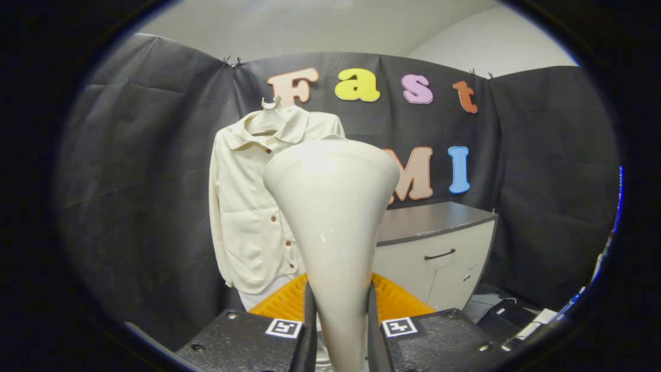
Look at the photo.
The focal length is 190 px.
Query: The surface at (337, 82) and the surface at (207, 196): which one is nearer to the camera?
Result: The surface at (207, 196)
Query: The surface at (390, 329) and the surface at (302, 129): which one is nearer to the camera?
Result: The surface at (390, 329)
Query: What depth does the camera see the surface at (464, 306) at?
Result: 56.1 cm
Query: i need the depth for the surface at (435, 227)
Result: 51.1 cm
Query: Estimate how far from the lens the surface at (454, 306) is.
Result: 55.5 cm
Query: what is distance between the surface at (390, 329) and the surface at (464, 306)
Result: 97.9 cm
